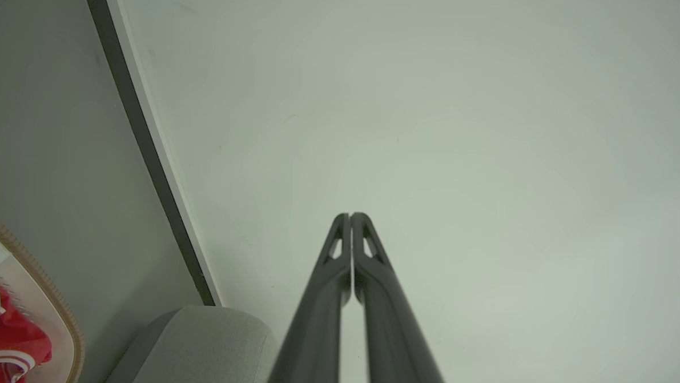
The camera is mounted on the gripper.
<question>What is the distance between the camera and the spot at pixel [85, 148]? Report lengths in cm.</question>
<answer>about 53.2cm</answer>
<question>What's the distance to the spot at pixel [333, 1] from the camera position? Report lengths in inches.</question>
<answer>about 20.2in</answer>
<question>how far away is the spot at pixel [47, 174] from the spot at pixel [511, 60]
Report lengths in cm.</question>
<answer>about 87.4cm</answer>
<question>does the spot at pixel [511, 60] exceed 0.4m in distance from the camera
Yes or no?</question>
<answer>yes</answer>
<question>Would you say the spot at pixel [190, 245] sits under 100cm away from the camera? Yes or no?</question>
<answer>yes</answer>
